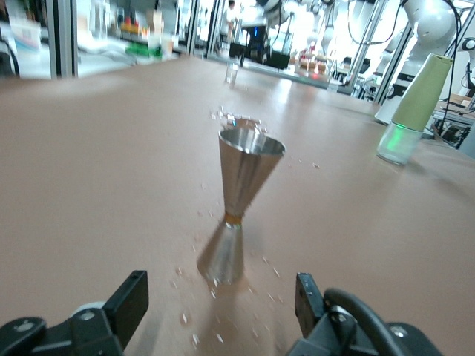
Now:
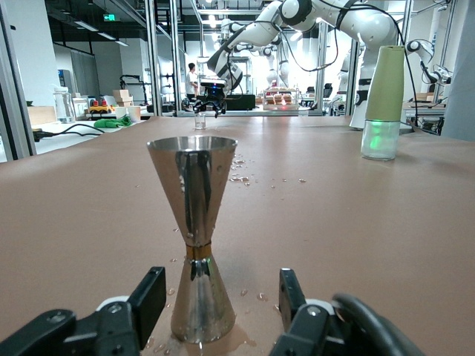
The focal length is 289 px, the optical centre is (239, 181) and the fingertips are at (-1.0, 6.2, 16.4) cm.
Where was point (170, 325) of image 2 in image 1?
[196, 262]
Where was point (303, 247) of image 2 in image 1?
[304, 228]
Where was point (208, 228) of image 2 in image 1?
[245, 203]
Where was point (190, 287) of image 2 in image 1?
[219, 242]
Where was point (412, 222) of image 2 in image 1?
[400, 231]
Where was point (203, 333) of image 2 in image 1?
[221, 276]
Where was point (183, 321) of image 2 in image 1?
[208, 263]
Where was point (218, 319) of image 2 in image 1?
[234, 270]
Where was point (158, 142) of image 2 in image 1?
[225, 133]
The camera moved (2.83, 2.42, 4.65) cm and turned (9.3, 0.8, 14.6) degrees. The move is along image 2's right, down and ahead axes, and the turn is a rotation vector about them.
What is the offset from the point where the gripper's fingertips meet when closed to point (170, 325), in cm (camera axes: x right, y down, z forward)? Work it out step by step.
Same point in image 1: (196, 262)
Lens distortion: small
With the camera's turn undone = (196, 262) rotated by (-9.3, -0.8, -14.6) degrees = (218, 325)
Shift in x = 218 - 170 = 48 px
Pixels from centre = 218 - 239 = -21 px
Depth = (focal length * move right - pixels from centre * move ahead) / shift = (289 * 2.83 - (-21) * 4.65) / 48 = (817.87 - (-97.65)) / 48 = 915.52 / 48 = 19.1 cm
Right of the camera = (x - centre x) * depth / focal length = (170 - 239) * 19.1 / 289 = -4.6 cm
Down from the camera = (y - centre y) * depth / focal length = (325 - 181) * 19.1 / 289 = 9.5 cm
Offset = (right, down, depth) - fingertips = (-4.6, 9.5, 19.1) - (-1.0, 6.2, 16.4) = (-3.6, 3.3, 2.7) cm
Is that point where the fingertips would close? no
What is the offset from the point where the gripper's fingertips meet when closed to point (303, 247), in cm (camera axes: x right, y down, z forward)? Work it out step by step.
Same point in image 1: (304, 228)
Lens distortion: small, but the parallax is too slight for a reliable depth
Estimated depth ~ 27.6 cm
Right of the camera = (x - centre x) * depth / focal length = (303 - 239) * 27.6 / 289 = 6.1 cm
Down from the camera = (y - centre y) * depth / focal length = (247 - 181) * 27.6 / 289 = 6.3 cm
Offset = (right, down, depth) - fingertips = (6.1, 6.3, 27.6) - (-1.0, 6.2, 16.4) = (7.1, 0.1, 11.2) cm
Is that point where the fingertips would close? no
